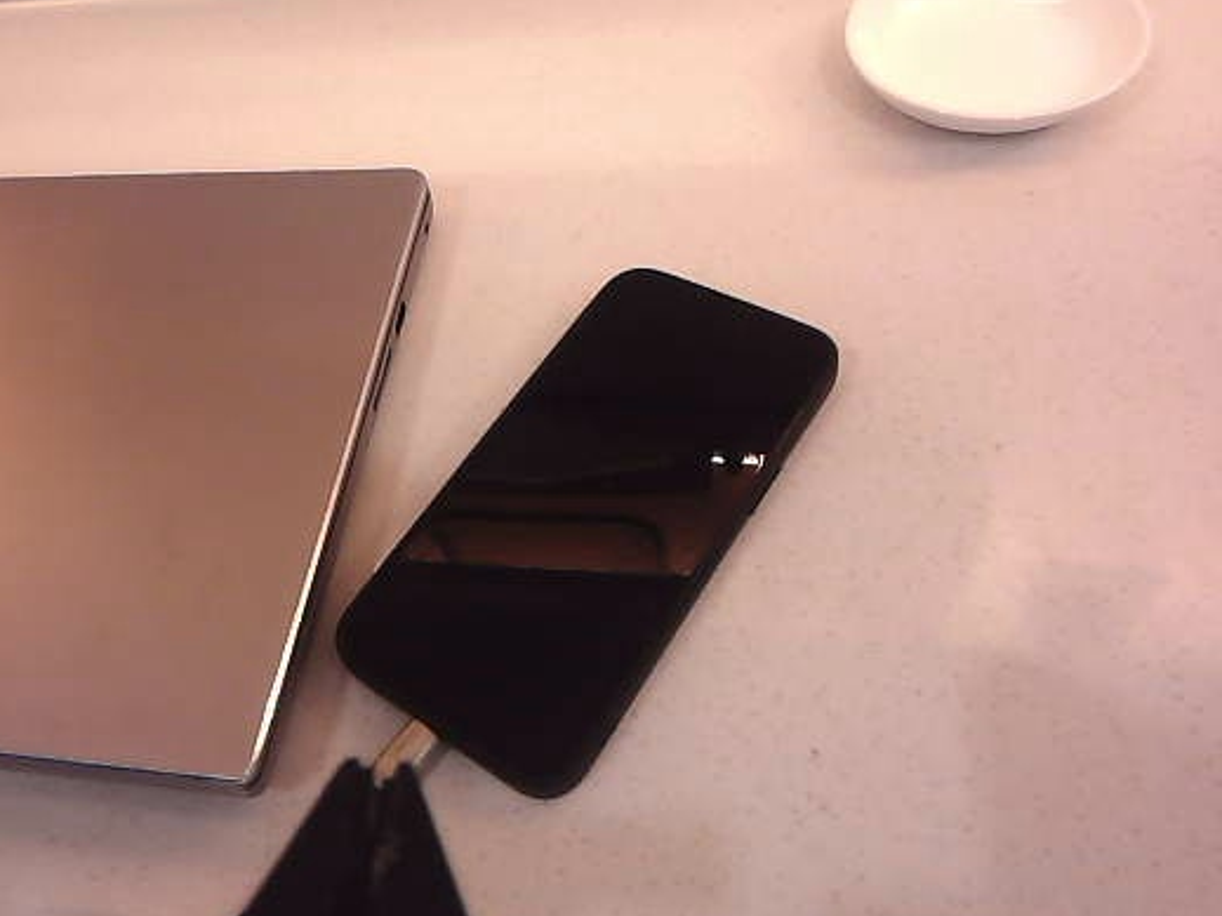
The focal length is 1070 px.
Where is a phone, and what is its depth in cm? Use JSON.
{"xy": [523, 608], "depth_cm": 29.3}
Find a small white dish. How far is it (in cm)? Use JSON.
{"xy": [983, 41], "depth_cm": 41.0}
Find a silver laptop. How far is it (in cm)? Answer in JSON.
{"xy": [41, 420], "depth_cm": 35.2}
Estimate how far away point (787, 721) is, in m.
0.272
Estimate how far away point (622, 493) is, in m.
0.309
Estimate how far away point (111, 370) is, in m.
0.360
